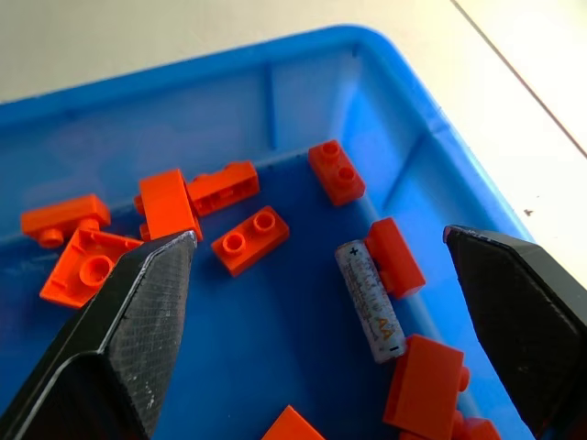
Report the longest visible dimension of the orange brick at [263, 231]. (in centimetres)
About 3.1cm, I think.
For the log: distance between the grey battery at [380, 323] and the orange brick at [263, 231]? (in centimetres)
Roughly 5.8cm in a straight line.
width check, the orange brick at [263, 231] vs 3cm: is it wider
No
What width must the gripper clear to close on the grey battery? (in centimetres)
Best guess: 1.3cm.
The grey battery length? (in centimetres)
Around 4.5cm long.
From this vantage point, how far off is the grey battery? (in centimetres)
It's about 13.2cm away.
